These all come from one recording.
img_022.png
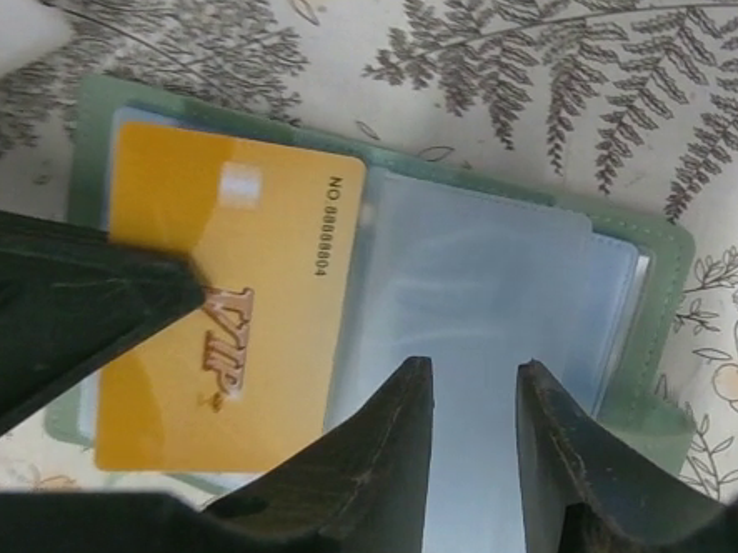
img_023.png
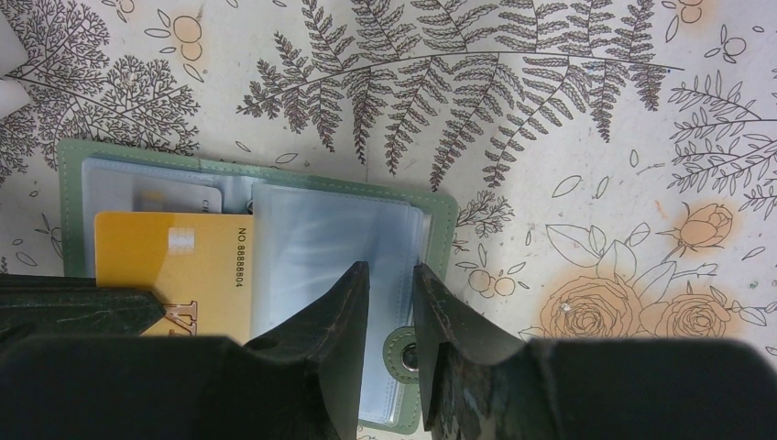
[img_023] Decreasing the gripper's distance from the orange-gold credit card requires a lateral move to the left.
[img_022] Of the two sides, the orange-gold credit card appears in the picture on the left.
